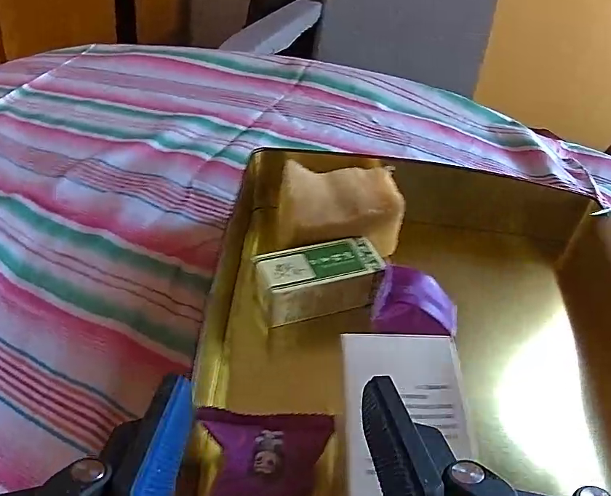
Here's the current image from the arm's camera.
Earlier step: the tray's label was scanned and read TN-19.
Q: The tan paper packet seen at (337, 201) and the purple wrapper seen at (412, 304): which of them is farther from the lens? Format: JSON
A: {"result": "tan paper packet"}
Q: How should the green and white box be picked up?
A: Grip it gently by its opposite sides so the box isn't crushed.
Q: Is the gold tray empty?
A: No, it holds several items.
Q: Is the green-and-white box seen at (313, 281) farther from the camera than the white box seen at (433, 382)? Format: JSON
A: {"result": true}
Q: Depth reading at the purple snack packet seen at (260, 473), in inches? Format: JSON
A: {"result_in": 6}
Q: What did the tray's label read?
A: The tray's label read TN-19.
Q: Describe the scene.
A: A shiny gold-coloured tray holds a few small boxes and packets, some of them purple. It sits on a striped cloth in pink, green and white, with the gripper's dark fingers at the bottom of the view.
